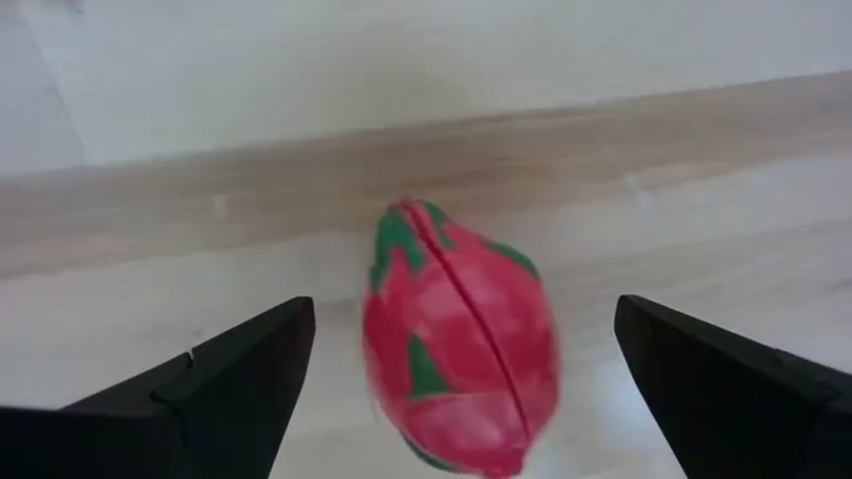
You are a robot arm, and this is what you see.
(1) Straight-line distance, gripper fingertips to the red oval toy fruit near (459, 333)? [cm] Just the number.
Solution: 2.7
